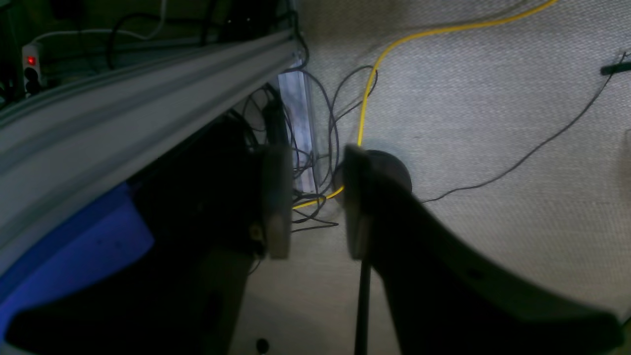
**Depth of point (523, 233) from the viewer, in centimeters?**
about 80.6 centimeters

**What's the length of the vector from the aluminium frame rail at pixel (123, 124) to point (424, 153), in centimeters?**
about 71.3 centimeters

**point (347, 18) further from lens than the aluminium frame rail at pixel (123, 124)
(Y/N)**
Y

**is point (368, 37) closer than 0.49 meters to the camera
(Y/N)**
N

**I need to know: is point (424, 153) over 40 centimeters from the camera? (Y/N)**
Y

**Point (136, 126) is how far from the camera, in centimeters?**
about 22.0 centimeters

